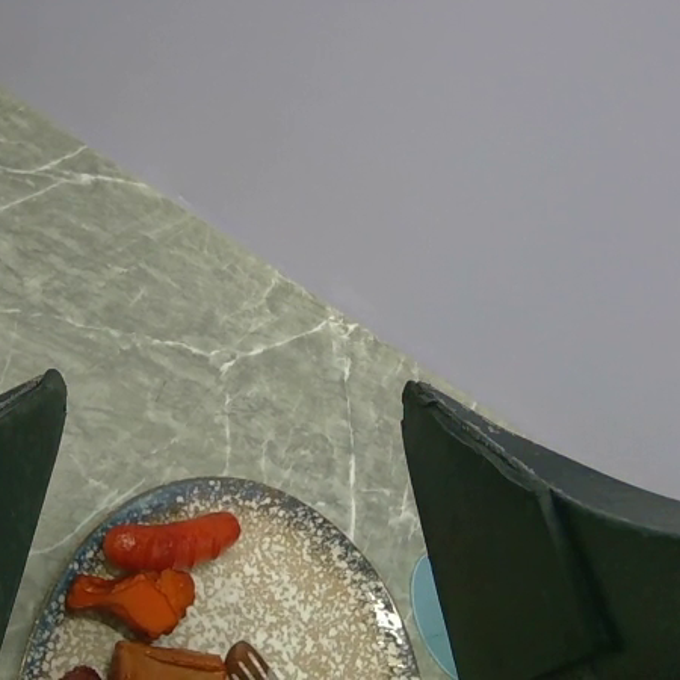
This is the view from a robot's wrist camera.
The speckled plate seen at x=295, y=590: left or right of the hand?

Confirmed: right.

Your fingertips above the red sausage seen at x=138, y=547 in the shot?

Yes.

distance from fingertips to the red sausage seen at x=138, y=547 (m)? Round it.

approx 0.23 meters

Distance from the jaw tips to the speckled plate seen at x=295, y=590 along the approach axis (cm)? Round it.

Close to 4 centimeters.

